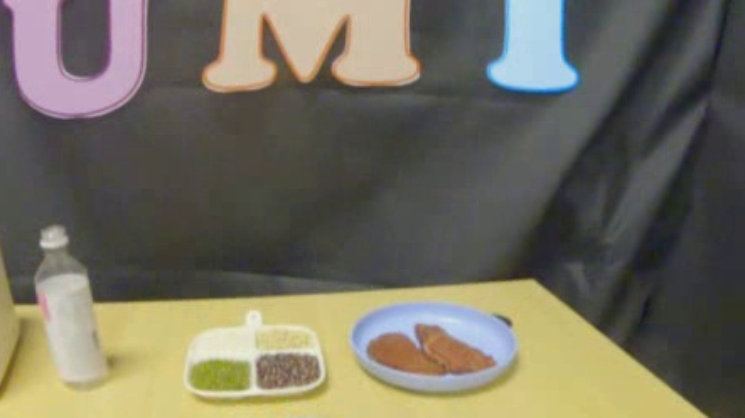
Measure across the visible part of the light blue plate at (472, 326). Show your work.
Physical size ~ 19.9 cm
Edges: (353, 348), (518, 348)
Size in the image = 518 - 353 = 165 px
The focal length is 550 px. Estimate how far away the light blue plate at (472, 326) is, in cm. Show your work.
Distance from the camera = focal length * physical size / size in the image = 550 * 19.9 / 165 = 66.3 cm
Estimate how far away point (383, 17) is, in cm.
80.1
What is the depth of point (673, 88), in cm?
92.3
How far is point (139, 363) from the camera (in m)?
0.585
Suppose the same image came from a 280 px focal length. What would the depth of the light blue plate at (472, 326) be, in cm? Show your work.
Distance from the camera = focal length * physical size / size in the image = 280 * 19.9 / 165 = 33.8 cm
